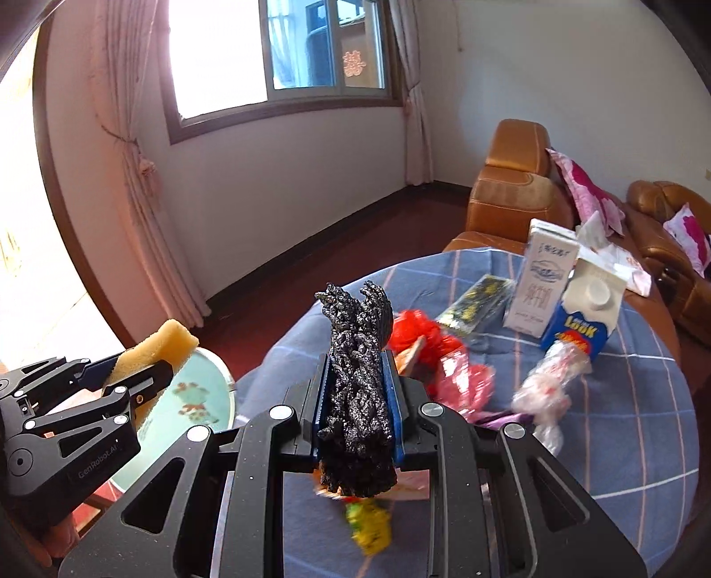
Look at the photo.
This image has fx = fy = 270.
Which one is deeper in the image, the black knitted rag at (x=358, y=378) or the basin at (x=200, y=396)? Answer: basin
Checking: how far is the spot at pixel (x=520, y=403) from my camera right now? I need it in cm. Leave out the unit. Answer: 18.5
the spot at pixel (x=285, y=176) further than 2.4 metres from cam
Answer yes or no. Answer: no
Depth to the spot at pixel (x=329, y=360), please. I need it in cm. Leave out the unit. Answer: 11.4
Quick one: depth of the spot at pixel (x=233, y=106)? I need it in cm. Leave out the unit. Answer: 97.3
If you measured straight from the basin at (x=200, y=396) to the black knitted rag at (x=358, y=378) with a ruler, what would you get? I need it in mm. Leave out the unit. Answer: 378
